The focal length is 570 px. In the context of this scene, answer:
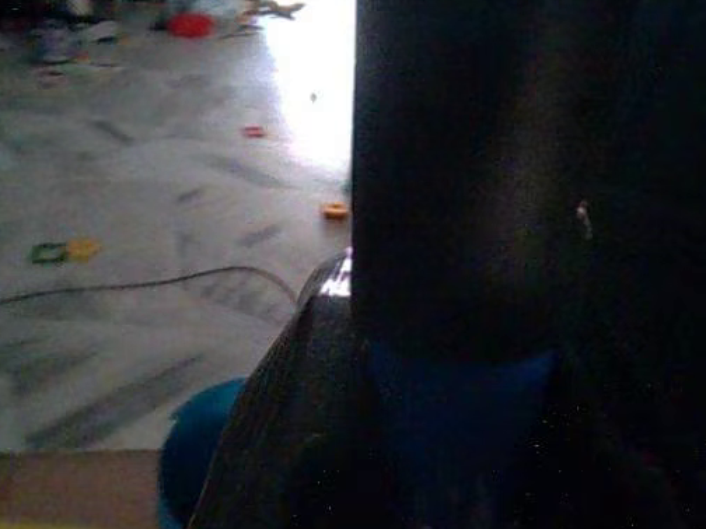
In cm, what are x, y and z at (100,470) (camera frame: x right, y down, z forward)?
(-40.6, 33.2, 95.0)

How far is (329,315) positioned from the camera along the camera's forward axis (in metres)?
0.07

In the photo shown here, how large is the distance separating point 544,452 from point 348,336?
26mm

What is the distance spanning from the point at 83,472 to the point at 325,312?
3.369 feet

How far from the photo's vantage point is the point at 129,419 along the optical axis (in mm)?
1027

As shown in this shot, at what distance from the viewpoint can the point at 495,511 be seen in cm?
6.7

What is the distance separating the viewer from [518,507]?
0.223ft

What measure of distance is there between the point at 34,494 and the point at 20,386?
0.711 feet

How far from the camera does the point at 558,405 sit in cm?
6.3

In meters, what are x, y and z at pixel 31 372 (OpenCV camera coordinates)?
(-0.586, 0.197, 1.076)

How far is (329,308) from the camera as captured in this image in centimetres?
7.1

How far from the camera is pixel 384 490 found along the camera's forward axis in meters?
0.07

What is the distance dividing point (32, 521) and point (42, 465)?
88 millimetres

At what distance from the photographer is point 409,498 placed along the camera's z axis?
0.218ft

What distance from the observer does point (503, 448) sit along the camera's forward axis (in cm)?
6.4

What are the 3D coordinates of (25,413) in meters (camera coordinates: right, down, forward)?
(-0.557, 0.254, 1.010)
